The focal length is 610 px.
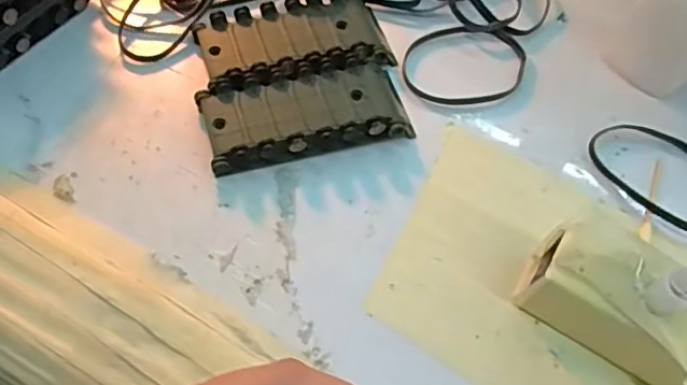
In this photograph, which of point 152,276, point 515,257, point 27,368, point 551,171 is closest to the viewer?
point 27,368

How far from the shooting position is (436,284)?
259 mm

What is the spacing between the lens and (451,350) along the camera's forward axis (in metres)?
0.249

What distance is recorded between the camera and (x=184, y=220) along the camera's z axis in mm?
259

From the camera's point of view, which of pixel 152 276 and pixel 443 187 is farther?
pixel 443 187

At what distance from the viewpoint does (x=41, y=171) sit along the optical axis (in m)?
0.262

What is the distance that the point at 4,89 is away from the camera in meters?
0.281

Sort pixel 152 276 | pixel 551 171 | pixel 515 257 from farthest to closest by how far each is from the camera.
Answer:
pixel 551 171 → pixel 515 257 → pixel 152 276

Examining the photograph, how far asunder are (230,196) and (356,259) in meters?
0.062

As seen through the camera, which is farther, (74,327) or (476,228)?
(476,228)

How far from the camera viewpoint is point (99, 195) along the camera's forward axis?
26.0 centimetres

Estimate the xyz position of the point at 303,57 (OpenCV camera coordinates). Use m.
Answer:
(-0.020, -0.065, 0.293)

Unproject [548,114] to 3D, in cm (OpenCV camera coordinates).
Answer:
(10.2, -3.9, 31.4)

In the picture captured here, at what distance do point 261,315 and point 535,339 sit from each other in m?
0.111

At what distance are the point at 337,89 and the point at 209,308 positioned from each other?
117 millimetres

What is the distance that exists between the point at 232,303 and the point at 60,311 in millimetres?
65

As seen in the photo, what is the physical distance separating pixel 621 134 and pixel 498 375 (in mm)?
144

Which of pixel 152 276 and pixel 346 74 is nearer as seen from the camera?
pixel 152 276

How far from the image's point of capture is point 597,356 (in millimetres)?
257

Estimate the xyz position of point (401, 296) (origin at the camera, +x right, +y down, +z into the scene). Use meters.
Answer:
(0.023, 0.043, 0.255)

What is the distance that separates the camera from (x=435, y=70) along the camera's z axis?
319 millimetres

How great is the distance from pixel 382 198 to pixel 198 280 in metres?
0.089

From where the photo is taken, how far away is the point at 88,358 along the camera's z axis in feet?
0.721
